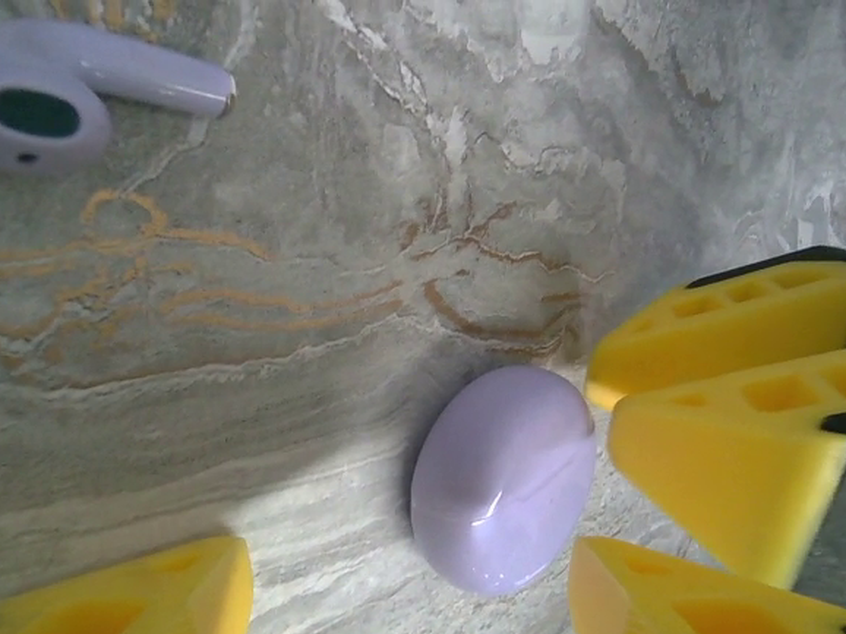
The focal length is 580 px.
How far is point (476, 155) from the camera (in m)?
0.110
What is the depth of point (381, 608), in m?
0.122
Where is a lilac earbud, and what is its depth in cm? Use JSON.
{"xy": [10, 87], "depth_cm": 4.8}
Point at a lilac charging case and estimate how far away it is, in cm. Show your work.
Pixel: (505, 464)
Endpoints: (459, 588), (546, 370)
Apparent span = √((546 - 459)² + (588 - 370)²) = 235 px
Actual span ≈ 4.6 cm
Depth = focal length · actual span / apparent span = 580 · 4.6 / 235 = 11.4 cm
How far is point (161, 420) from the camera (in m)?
0.080
